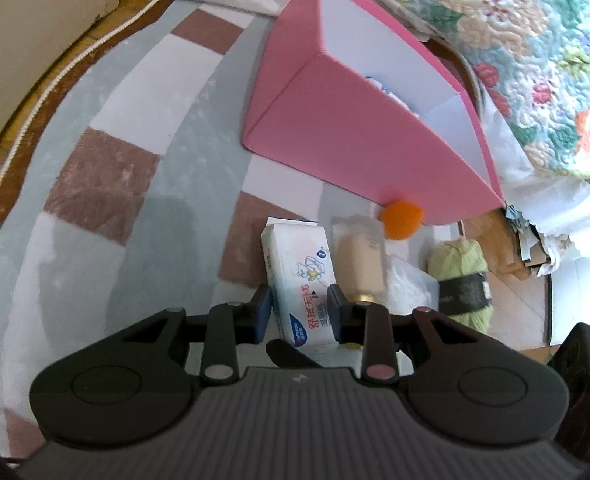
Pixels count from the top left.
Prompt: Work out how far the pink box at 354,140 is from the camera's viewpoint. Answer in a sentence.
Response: Measured from the camera, the pink box at 354,140 is 0.190 meters away.

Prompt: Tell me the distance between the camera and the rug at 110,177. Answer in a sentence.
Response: The camera is separated from the rug at 110,177 by 0.147 meters.

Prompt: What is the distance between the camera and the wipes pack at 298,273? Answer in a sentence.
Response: Looking through the camera, the wipes pack at 298,273 is about 0.154 meters away.

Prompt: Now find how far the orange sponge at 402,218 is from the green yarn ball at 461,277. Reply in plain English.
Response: Straight-line distance, the green yarn ball at 461,277 to the orange sponge at 402,218: 0.099 meters.

